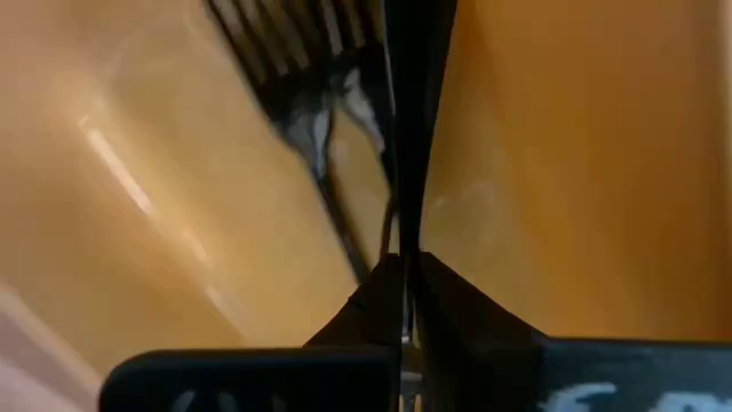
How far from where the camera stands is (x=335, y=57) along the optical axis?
0.124m

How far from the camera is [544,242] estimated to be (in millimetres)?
154

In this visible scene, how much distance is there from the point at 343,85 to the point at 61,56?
94 mm

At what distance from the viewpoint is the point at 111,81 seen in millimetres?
133

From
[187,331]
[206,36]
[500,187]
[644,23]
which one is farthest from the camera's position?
[187,331]

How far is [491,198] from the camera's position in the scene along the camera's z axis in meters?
0.148

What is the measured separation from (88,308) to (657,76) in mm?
231

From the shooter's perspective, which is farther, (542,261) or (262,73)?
(542,261)

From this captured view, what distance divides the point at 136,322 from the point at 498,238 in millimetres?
162

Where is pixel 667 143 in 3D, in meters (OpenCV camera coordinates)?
(0.096, -0.021, 0.120)

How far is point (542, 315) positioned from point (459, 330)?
0.120m

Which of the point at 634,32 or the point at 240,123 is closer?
the point at 634,32

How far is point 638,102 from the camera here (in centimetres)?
11.5

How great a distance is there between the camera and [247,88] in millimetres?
133

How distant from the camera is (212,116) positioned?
0.460ft

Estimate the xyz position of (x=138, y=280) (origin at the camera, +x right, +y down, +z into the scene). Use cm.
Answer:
(-10.1, 3.2, 16.0)

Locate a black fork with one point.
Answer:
[402,137]

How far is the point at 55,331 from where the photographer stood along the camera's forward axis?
0.548 feet
